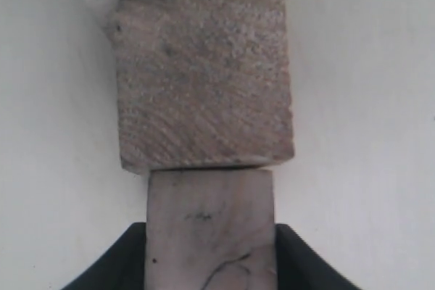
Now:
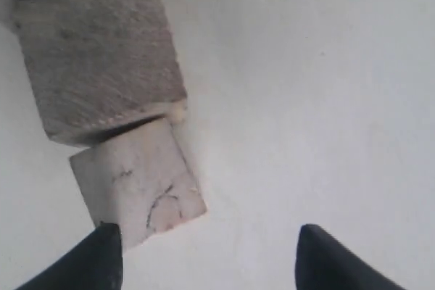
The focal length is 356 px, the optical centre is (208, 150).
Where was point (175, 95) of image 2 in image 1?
[280, 151]
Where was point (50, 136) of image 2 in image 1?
[124, 165]
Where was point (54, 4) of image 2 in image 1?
[164, 13]
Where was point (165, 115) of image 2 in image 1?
[252, 164]
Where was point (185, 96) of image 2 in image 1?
[292, 155]
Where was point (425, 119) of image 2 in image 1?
out of view
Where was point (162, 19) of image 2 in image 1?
[283, 57]
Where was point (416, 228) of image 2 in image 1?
out of view
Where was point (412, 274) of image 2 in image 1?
out of view
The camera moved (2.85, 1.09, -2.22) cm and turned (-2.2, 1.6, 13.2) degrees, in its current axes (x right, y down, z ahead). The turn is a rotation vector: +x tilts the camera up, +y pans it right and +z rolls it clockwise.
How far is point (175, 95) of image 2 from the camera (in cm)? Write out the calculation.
Match in image 1: (280, 151)
Lens distortion: small
With the camera's turn undone = (280, 151) rotated by (2.2, -1.6, -13.2) degrees = (267, 122)
Shift in x = 267 - 175 = 92 px
Pixels from centre = 267 - 208 = 59 px
Depth = (focal length × move right - pixels from centre × move ahead) / shift = (356 × 2.85 - 59 × (-2.22)) / 92 = (1014.6 - (-130.98)) / 92 = 1145.58 / 92 = 12.5 cm
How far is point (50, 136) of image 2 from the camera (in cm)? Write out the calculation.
Match in image 1: (124, 165)
Lens distortion: small
With the camera's turn undone = (124, 165) rotated by (2.2, -1.6, -13.2) degrees = (118, 172)
Shift in x = 118 - 50 = 68 px
Pixels from centre = 118 - 208 = -90 px
Depth = (focal length × move right - pixels from centre × move ahead) / shift = (356 × 2.85 - (-90) × (-2.22)) / 68 = (1014.6 - 199.8) / 68 = 814.8 / 68 = 12.0 cm
